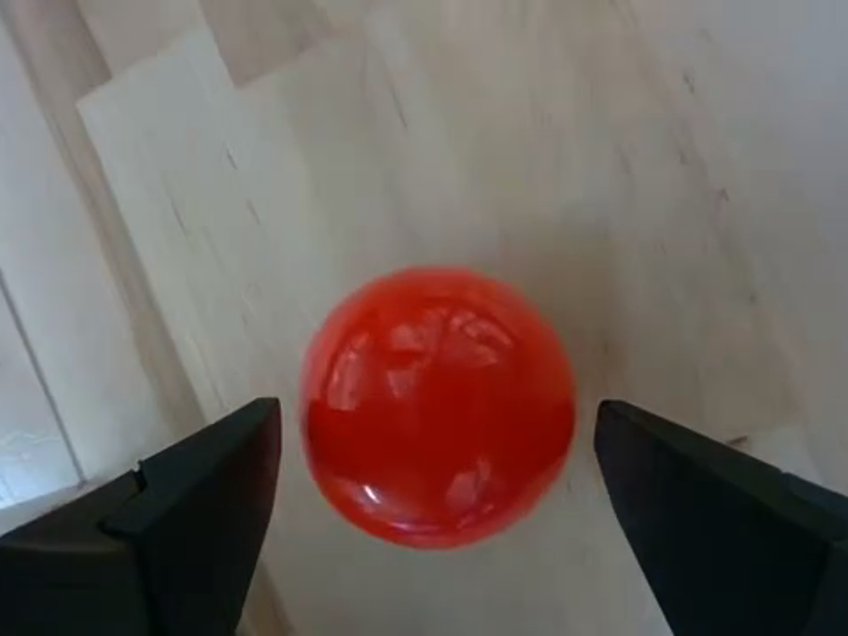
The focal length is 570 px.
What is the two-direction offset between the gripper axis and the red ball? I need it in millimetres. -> Left by 1 mm; up by 8 mm.
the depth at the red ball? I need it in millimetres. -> 100 mm.
